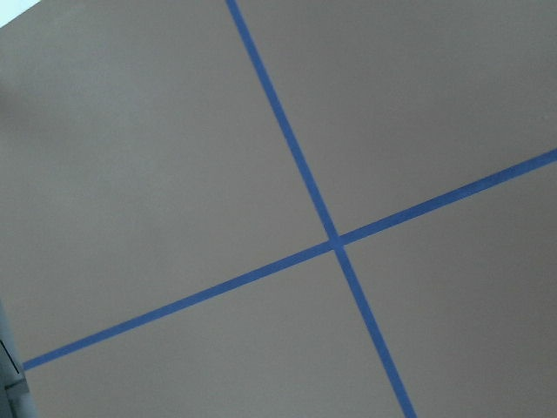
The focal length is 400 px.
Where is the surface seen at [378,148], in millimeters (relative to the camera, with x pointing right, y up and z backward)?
(92, 57, -372)

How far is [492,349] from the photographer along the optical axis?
13.61 inches

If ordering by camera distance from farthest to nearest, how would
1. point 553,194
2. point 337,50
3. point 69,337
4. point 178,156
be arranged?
point 69,337, point 178,156, point 337,50, point 553,194

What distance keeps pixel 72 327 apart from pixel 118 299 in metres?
0.069

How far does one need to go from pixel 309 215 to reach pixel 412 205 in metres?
0.095

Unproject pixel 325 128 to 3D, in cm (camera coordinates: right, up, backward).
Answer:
(4.5, 7.8, -38.4)

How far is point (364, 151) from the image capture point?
0.375 meters

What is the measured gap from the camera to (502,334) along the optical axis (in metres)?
0.344

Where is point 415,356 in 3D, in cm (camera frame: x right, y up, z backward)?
(12.2, -13.0, -36.1)

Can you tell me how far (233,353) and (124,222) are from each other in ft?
0.593

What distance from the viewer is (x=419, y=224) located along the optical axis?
362 millimetres

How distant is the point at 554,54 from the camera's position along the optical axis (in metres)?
0.337

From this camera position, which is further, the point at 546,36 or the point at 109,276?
the point at 109,276

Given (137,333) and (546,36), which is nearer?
(546,36)

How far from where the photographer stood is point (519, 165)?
343 millimetres

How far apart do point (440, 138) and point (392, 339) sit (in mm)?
186

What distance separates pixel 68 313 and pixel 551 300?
0.479 m

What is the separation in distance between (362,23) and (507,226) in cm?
22.4

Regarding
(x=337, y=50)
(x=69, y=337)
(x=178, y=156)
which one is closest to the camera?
(x=337, y=50)

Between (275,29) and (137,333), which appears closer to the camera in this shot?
(275,29)

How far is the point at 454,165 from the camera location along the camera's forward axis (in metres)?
0.355

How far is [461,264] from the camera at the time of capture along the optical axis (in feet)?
1.157

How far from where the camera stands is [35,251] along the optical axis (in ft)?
1.523
